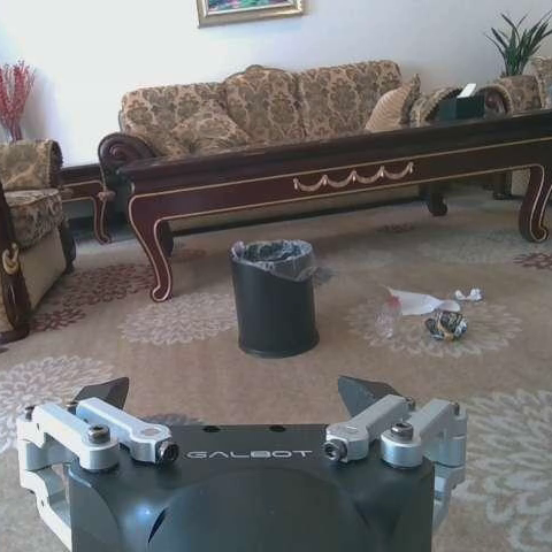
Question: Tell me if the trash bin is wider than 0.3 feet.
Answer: Yes.

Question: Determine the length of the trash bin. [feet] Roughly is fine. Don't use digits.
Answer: One foot.

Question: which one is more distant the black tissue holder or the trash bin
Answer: The black tissue holder.

